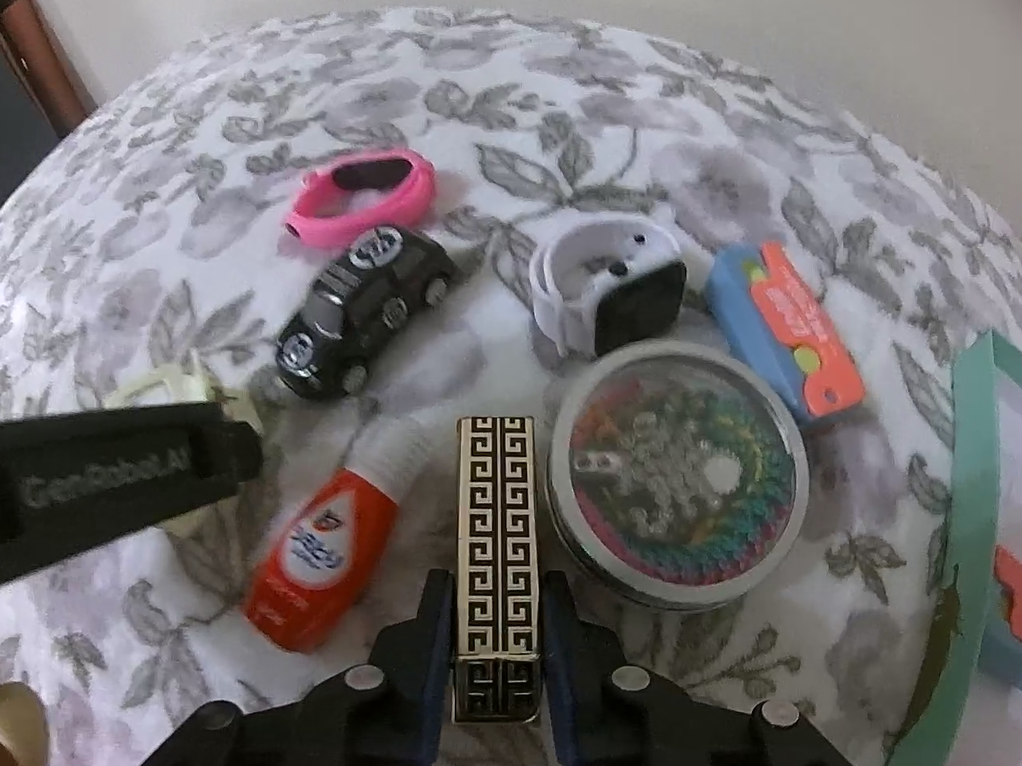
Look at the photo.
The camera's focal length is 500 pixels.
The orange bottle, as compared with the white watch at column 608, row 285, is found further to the left in the image.
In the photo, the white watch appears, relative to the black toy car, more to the right.
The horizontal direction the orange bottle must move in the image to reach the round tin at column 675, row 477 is right.
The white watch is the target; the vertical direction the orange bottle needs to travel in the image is up.
